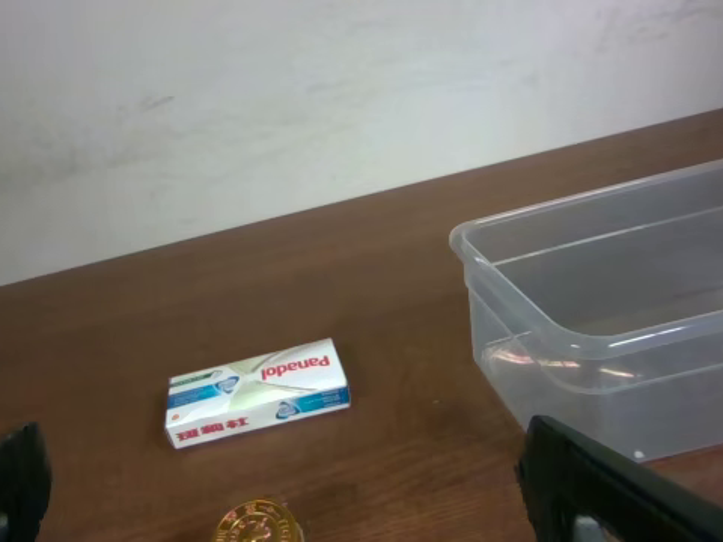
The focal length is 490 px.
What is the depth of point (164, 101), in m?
0.561
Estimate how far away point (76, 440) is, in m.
0.361
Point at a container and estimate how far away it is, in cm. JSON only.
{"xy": [616, 273], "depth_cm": 33.1}
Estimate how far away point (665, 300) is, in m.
0.350
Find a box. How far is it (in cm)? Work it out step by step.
Position in the image: (276, 389)
Opposite edges: (165, 415), (343, 372)
Apparent size = √((343 − 165)² + (415 − 372)²) = 183 px
Physical size ≈ 12.2 cm
Depth = focal length × physical size ÷ apparent size = 490 × 12.2 ÷ 183 = 32.7 cm
